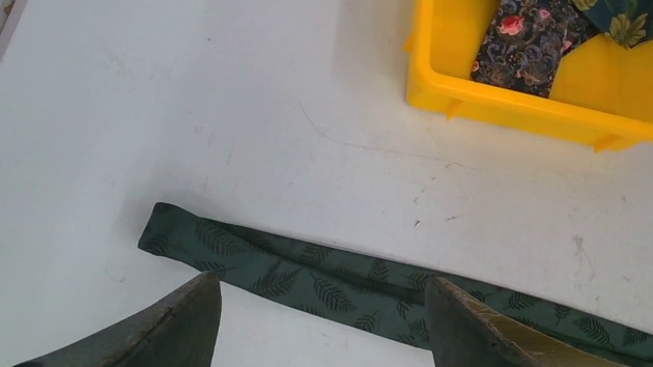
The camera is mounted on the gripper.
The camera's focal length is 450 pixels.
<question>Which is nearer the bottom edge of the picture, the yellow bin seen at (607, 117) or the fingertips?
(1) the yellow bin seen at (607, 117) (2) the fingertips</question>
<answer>2</answer>
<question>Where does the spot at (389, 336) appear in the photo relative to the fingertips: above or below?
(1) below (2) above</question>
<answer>1</answer>
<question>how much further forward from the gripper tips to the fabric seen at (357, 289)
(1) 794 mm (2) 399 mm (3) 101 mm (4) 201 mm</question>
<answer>3</answer>
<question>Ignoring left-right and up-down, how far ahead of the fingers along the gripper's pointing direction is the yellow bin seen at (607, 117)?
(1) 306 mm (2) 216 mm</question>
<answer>2</answer>
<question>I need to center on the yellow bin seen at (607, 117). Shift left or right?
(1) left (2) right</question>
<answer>2</answer>
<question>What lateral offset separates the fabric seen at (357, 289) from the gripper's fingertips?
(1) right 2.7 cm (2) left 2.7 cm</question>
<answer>1</answer>
